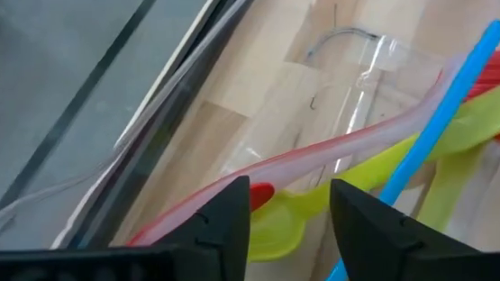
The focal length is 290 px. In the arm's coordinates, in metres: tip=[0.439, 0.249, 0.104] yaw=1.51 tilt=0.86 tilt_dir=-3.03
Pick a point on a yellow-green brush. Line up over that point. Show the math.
Yellow-green brush: pixel (481, 123)
Where the gripper would land: (312, 235)
Gap right in the image: about 0.088 m
Gap up in the image: about 0.037 m
Image right, in the arm's axes = (cos(yaw), sin(yaw)) = (cos(1.51), sin(1.51)) = (0.061, 0.998)
Image up, in the arm's axes = (-sin(yaw), cos(yaw)) = (-0.998, 0.061)
Move = gap right * image right + gap up * image up = 0.088 * (0.061, 0.998) + 0.037 * (-0.998, 0.061) = (-0.032, 0.090) m
Goal = tip + move = (0.439, 0.249) + (-0.032, 0.090) = (0.407, 0.339) m
Distance to move = sqrt((-0.032)^2 + 0.090^2) = 0.096 m
Lined up before the move (within 0.02 m)? 0.096 >= 0.02, so no
